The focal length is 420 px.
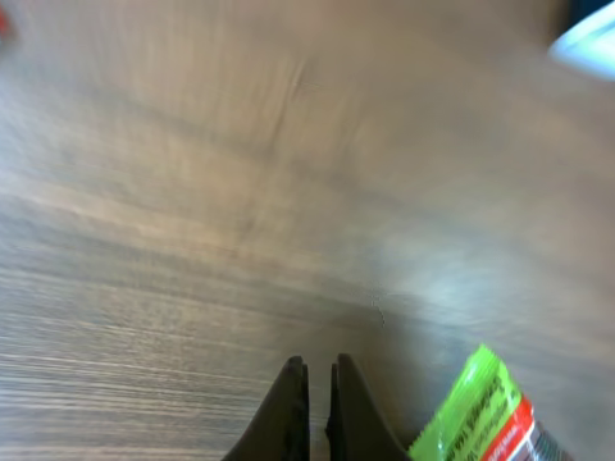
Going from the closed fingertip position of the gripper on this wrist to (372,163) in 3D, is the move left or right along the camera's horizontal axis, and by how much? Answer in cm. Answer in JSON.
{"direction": "right", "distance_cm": 3.1}

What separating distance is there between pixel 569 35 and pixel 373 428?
27.5 centimetres

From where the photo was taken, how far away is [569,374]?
28.5 centimetres

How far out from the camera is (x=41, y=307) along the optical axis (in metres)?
0.16

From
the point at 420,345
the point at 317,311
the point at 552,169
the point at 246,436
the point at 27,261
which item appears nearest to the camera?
the point at 246,436

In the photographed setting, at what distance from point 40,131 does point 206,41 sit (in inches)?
2.96

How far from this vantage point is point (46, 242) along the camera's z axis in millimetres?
161

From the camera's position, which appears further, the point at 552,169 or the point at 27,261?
the point at 552,169

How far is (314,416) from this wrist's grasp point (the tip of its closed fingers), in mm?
129

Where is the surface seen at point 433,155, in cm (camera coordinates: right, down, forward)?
(7.1, -4.2, 23.0)

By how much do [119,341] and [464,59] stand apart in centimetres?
22.9

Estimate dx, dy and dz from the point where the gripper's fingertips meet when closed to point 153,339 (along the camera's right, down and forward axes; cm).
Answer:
(-6.8, 1.3, 8.3)

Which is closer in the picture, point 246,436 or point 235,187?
point 246,436

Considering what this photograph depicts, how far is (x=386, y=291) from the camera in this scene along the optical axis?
22.2 cm

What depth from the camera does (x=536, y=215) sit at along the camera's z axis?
0.26 m

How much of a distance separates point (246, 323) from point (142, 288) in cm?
4.8

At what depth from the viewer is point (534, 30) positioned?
0.26 meters

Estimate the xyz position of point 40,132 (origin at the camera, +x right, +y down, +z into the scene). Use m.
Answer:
(-0.100, -0.037, 0.159)

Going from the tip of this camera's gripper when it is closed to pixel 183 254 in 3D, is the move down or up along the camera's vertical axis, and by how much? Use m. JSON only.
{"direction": "up", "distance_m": 0.024}

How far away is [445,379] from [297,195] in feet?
0.46

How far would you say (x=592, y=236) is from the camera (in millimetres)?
287

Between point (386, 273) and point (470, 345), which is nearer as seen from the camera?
point (386, 273)

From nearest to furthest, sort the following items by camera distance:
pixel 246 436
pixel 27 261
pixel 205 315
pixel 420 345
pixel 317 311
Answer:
1. pixel 246 436
2. pixel 27 261
3. pixel 205 315
4. pixel 317 311
5. pixel 420 345

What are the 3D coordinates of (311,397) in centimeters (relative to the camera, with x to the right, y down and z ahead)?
(0.2, 8.4, 20.8)

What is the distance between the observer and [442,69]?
0.23 m

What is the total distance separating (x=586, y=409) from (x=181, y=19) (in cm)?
35.9

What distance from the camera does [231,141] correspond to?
7.34 inches
